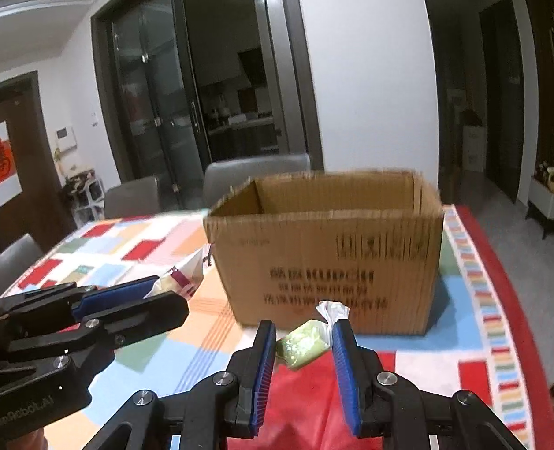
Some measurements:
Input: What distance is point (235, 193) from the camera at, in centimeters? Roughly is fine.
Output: around 34 centimeters
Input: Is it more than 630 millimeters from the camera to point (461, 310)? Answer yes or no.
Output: no
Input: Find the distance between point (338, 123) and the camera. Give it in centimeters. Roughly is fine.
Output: around 124 centimeters
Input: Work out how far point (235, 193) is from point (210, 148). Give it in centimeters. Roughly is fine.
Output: around 146 centimeters
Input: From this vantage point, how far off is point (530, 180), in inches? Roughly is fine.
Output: around 60 inches
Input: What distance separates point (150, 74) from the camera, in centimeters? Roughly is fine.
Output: around 150 centimeters
